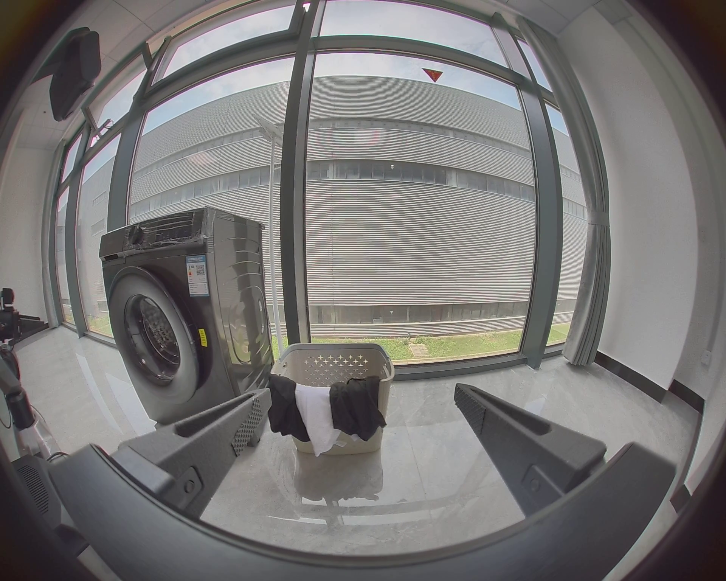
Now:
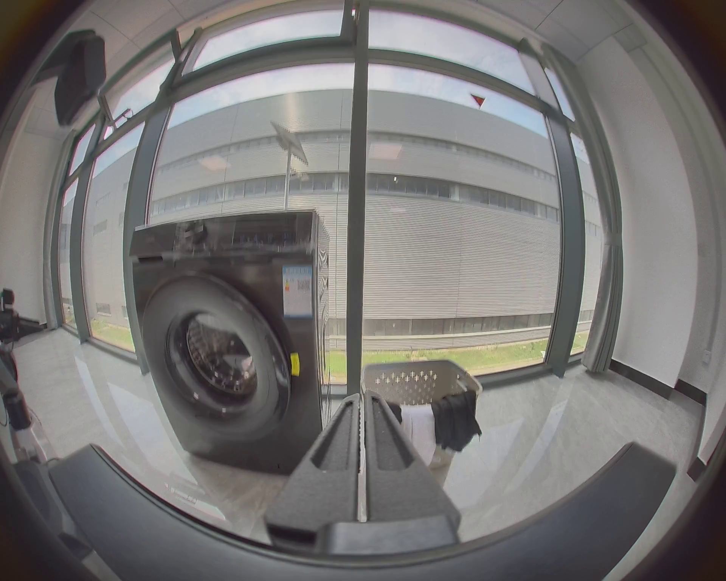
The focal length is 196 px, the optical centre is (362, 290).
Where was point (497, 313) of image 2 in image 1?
[453, 297]
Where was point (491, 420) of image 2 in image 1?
[439, 410]
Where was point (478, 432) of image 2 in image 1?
[383, 422]
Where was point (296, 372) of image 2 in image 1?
[204, 346]
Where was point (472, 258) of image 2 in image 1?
[420, 238]
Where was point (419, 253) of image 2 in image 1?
[358, 235]
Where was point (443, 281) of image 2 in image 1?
[387, 263]
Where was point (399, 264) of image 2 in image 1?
[337, 248]
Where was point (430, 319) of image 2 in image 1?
[375, 302]
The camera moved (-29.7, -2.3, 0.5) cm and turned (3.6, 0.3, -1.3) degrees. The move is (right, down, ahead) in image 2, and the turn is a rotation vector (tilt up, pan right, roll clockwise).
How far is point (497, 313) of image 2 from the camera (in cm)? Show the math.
In image 1: (453, 297)
Lens distortion: too large to triangulate
Estimated depth: about 101.4 cm
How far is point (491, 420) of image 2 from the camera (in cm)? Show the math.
In image 1: (439, 410)
Lens distortion: too large to triangulate
Estimated depth: about 75.1 cm
